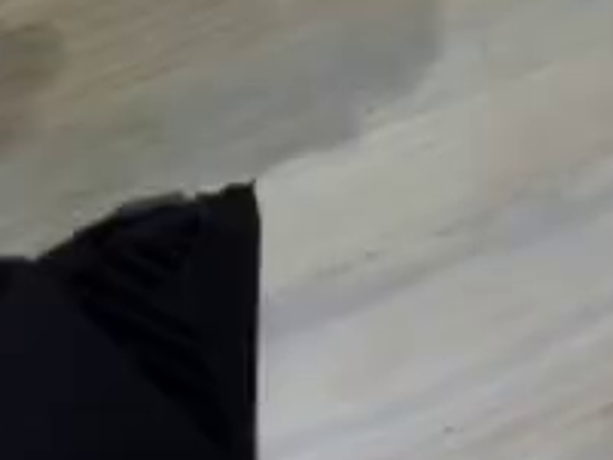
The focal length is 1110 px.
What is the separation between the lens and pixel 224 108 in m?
0.37

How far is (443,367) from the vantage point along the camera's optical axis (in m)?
0.45

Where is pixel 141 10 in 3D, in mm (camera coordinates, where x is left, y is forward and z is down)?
(53, 353, -71)

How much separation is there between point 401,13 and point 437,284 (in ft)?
0.35

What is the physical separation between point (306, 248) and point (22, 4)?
0.14m

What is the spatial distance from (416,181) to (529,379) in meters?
0.11

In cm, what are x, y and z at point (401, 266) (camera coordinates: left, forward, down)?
(-3.5, 42.3, 1.3)

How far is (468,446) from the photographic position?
0.47m

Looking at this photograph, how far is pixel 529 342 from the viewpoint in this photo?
45.8 centimetres

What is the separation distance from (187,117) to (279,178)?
4.1 centimetres

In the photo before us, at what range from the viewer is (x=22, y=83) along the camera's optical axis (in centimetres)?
34.6

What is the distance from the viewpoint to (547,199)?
0.44 meters

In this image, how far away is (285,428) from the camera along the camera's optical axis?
42.8 cm

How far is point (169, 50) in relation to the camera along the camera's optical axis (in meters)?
0.36

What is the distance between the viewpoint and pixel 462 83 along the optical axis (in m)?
0.41

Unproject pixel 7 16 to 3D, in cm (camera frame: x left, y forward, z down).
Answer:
(9.3, 33.8, -6.6)
